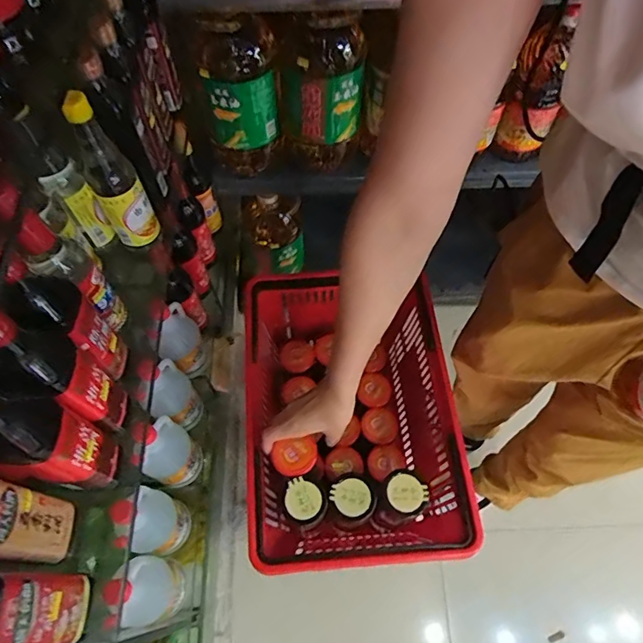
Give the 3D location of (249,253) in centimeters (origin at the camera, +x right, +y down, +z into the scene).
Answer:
(-22.4, -21.2, 146.8)

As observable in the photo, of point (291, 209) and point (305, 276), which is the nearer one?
point (305, 276)

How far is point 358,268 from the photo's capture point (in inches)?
17.40

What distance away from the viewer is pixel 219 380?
3.474ft

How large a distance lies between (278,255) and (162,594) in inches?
30.97

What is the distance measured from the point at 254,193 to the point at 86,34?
1.792ft

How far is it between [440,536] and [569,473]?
282 millimetres

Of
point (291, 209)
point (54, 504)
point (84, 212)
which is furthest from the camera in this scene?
point (291, 209)

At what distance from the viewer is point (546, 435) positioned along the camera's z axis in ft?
2.744

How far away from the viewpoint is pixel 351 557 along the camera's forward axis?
64.7 centimetres

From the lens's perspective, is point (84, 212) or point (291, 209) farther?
point (291, 209)

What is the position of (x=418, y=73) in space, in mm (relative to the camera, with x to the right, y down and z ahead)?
(62, -159, 302)

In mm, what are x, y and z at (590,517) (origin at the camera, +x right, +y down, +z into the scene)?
(733, 535, 1290)

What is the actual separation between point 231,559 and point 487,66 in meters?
1.226

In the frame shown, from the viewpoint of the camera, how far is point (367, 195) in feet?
1.284

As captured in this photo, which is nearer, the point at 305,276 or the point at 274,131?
the point at 305,276

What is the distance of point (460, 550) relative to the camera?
25.49 inches

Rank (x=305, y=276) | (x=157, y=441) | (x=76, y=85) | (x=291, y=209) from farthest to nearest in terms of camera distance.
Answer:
(x=291, y=209)
(x=305, y=276)
(x=157, y=441)
(x=76, y=85)

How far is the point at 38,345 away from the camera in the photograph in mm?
425

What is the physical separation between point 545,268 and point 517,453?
53.2cm

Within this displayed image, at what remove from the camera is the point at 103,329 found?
1.769 feet

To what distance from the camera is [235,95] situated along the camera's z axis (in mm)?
850

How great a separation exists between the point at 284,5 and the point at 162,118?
257 mm
